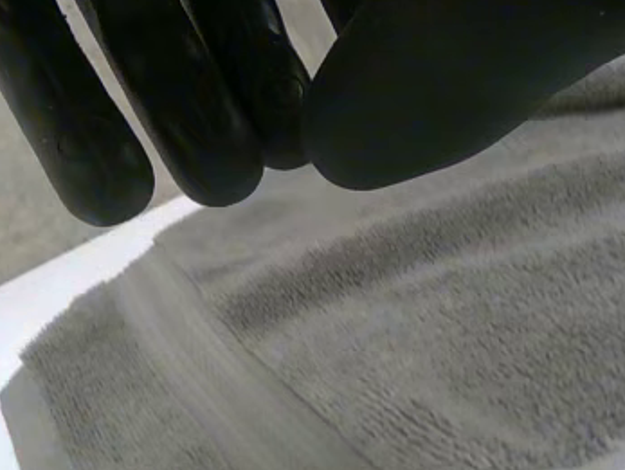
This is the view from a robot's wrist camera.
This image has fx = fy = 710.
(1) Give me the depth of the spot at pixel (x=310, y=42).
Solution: Close to 65.4 cm.
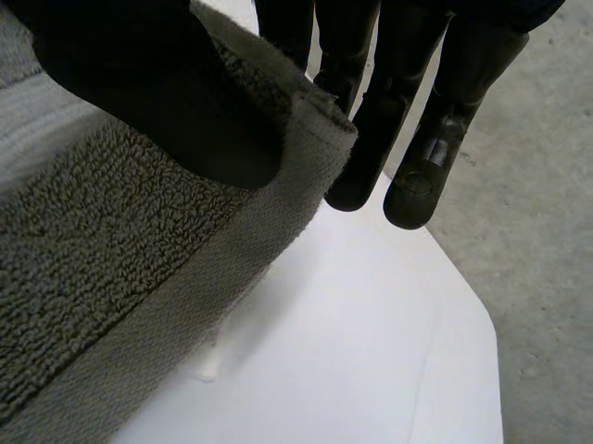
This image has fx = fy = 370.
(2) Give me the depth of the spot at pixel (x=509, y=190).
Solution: Close to 51.1 cm.
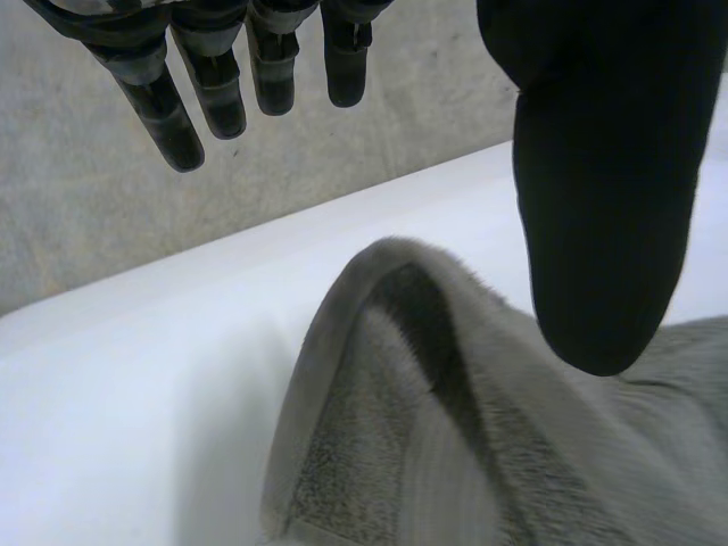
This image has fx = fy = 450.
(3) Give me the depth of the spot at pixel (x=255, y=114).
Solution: Close to 57.0 cm.
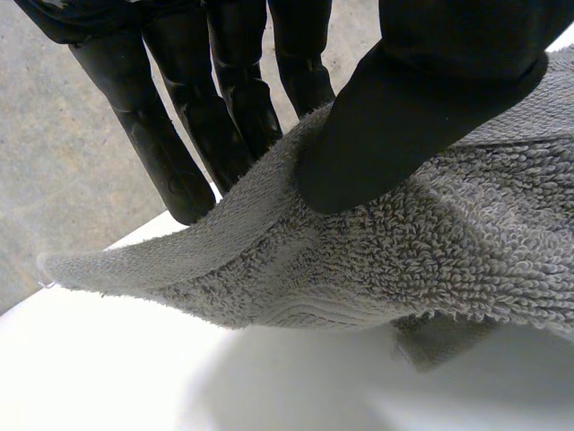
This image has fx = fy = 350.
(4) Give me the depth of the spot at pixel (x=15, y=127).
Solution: Close to 52.6 cm.
